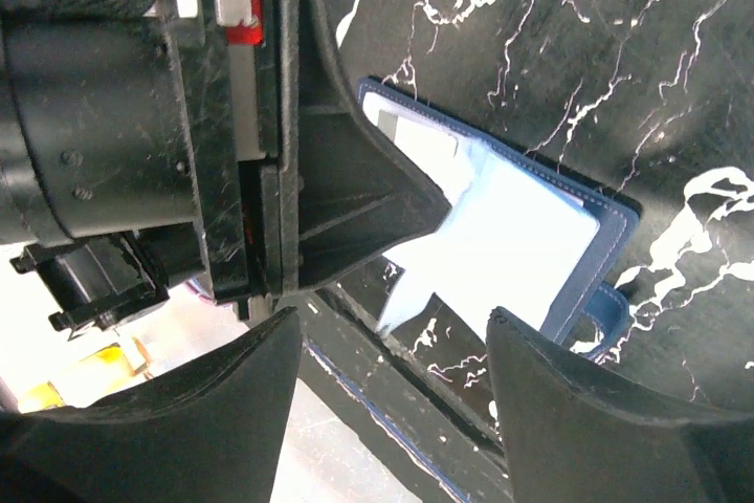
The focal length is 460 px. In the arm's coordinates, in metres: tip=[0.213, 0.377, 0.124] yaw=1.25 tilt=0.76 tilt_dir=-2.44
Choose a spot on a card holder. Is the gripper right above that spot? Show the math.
Card holder: pixel (590, 299)
Where the gripper would land: (519, 219)
Offset right in the picture ~ 0.039 m
Offset up in the picture ~ -0.030 m
Picture right, in the arm's axes = (cos(yaw), sin(yaw)) = (cos(1.25), sin(1.25)) = (0.315, 0.949)
Picture up, in the arm's axes = (-sin(yaw), cos(yaw)) = (-0.949, 0.315)
Move = offset right * picture right + offset up * picture up = 0.039 * (0.315, 0.949) + (-0.030) * (-0.949, 0.315) = (0.041, 0.028) m
Goal = tip + move = (0.213, 0.377) + (0.041, 0.028) = (0.254, 0.405) m
Distance to move = sqrt(0.041**2 + 0.028**2) = 0.050 m
Lined up (within 0.02 m)? 0.050 >= 0.02, so no
